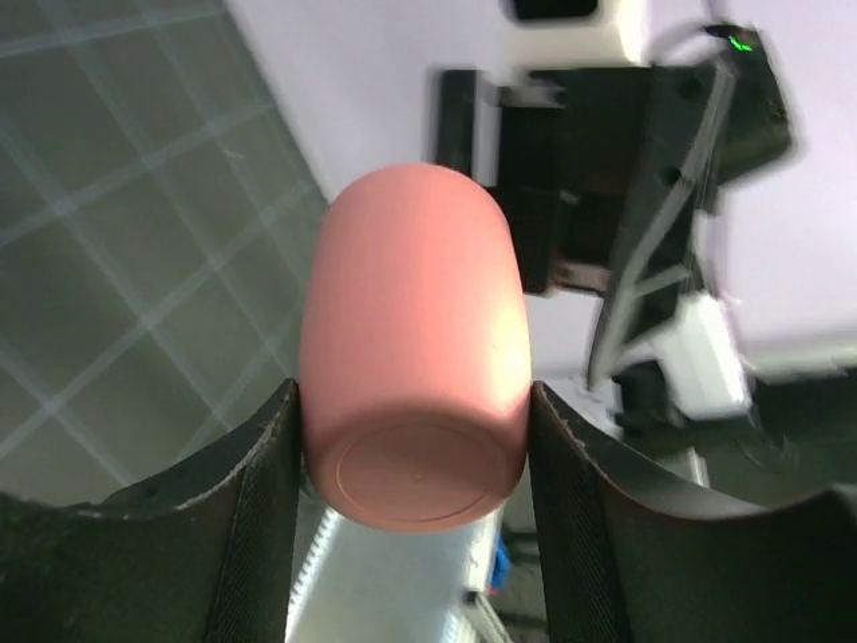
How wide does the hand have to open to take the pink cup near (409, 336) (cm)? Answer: About 5.9 cm.
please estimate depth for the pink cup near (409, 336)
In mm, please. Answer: About 120 mm.
